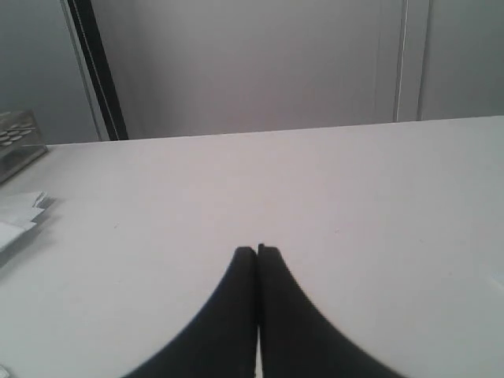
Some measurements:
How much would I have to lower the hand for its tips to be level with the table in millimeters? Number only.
186

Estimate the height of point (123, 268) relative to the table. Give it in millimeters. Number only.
0

